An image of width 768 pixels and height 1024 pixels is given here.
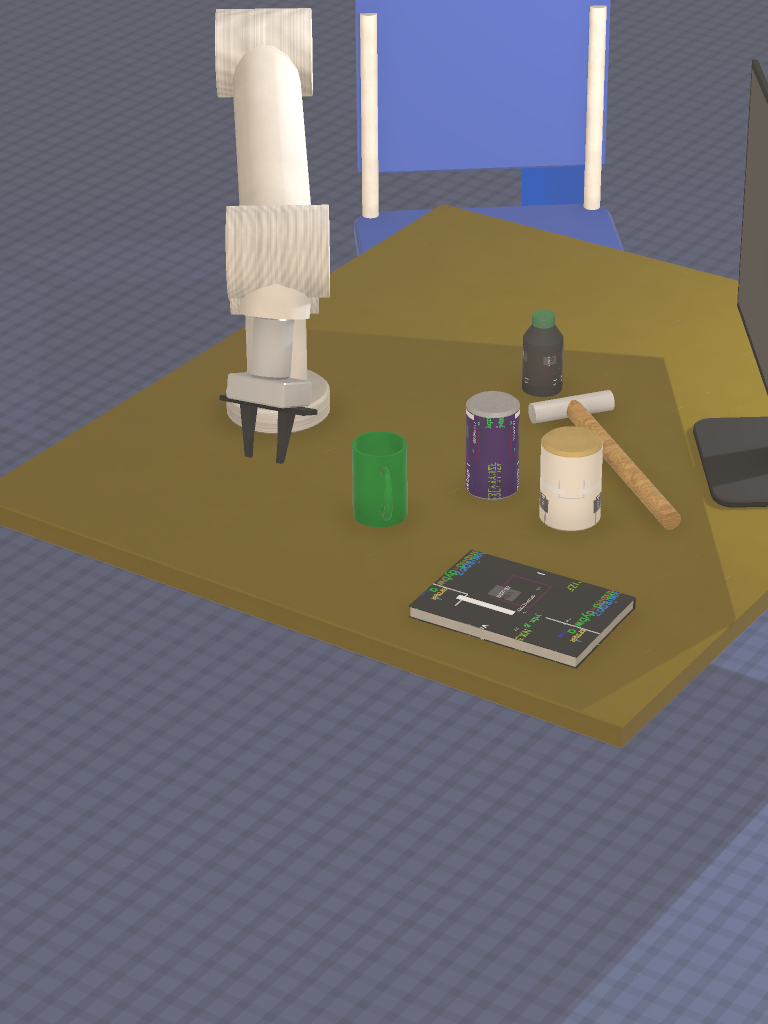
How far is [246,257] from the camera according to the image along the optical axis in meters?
3.02

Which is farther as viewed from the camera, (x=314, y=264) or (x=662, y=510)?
(x=662, y=510)

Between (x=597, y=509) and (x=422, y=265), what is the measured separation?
78.2 centimetres

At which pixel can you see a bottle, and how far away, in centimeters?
(542,356), 365.5 centimeters

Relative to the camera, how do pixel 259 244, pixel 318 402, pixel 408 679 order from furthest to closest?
1. pixel 408 679
2. pixel 318 402
3. pixel 259 244

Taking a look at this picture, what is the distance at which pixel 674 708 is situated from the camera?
427.6 centimetres

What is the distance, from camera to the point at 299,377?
11.816 ft

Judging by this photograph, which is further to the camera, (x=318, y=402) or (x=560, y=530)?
(x=318, y=402)

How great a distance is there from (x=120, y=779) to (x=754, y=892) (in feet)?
3.10

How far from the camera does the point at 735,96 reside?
6.47m

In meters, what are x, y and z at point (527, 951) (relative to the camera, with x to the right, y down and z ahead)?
(0.193, 0.593, 3.770)

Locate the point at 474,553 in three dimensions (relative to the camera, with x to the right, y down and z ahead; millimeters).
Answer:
(107, 49, 3305)

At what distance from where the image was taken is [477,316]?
389.7 cm

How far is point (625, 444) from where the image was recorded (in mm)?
3569

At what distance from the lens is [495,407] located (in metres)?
3.40

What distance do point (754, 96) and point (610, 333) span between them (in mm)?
448

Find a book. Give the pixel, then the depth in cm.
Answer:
[523,608], 319.7 cm

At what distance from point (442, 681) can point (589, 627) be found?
178mm

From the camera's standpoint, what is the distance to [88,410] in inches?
202.44
